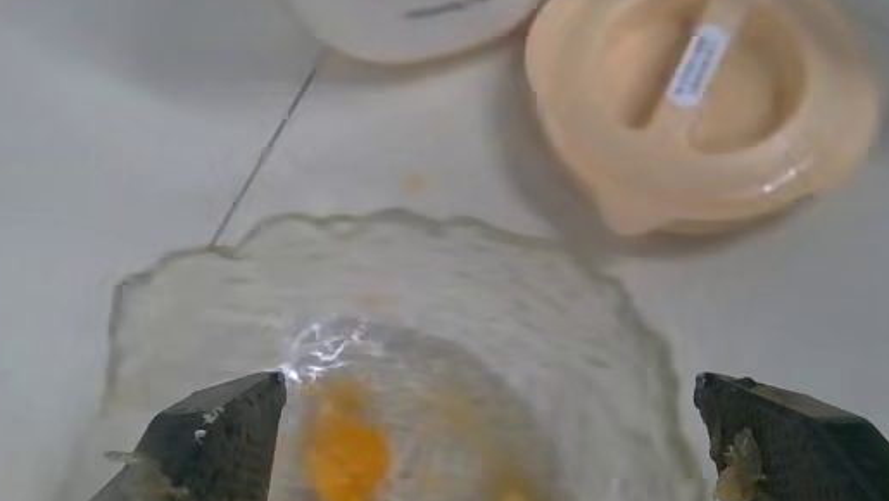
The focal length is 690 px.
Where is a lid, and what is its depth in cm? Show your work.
Pixel: (705, 85)
Edge pixels: (550, 137), (854, 36)
Apparent size = √((854 − 550)² + (137 − 36)²) = 320 px
Actual size ≈ 13.0 cm
Distance = focal length × actual size / apparent size = 690 × 13.0 / 320 = 28.0 cm
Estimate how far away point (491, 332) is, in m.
0.26
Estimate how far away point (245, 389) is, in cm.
8.8
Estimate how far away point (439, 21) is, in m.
0.28
